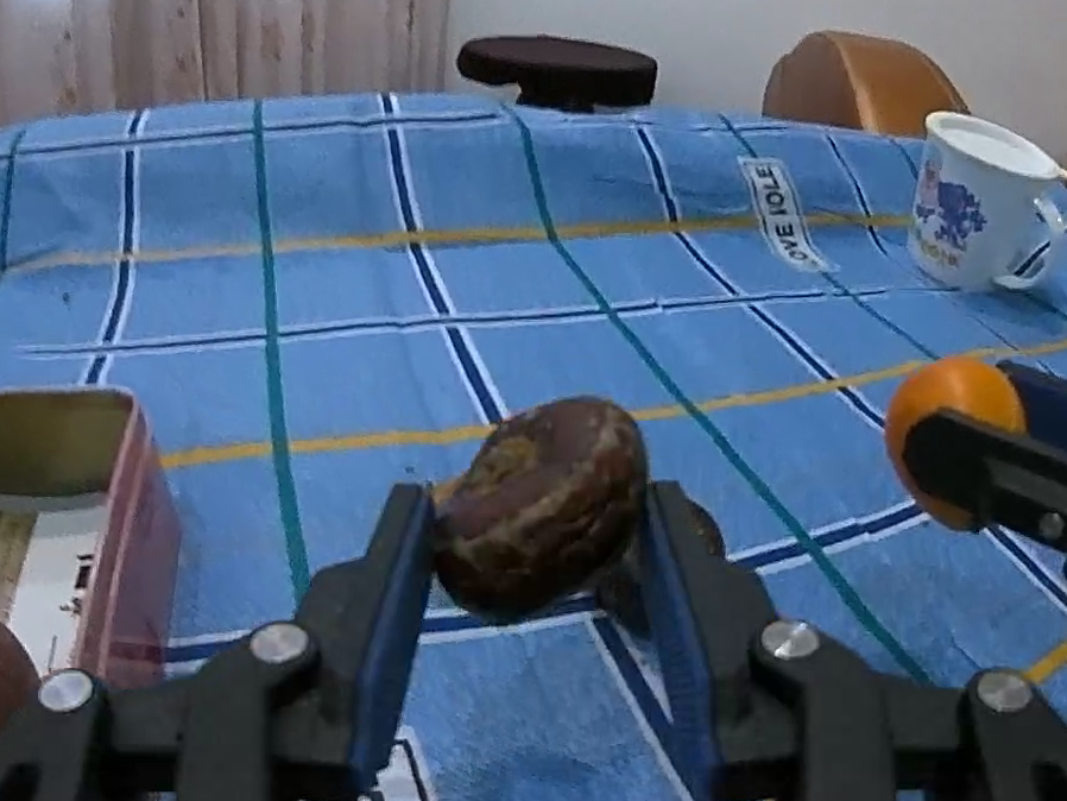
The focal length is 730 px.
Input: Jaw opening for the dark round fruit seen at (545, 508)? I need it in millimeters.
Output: about 28 millimeters
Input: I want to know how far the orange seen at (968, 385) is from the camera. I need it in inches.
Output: about 5.5 inches
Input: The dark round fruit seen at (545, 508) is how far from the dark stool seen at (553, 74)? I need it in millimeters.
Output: about 2002 millimeters
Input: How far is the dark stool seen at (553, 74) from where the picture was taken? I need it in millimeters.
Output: about 1970 millimeters
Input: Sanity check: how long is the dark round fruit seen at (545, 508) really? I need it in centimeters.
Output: about 4.0 centimeters
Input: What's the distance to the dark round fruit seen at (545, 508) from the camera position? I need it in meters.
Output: about 0.103 meters
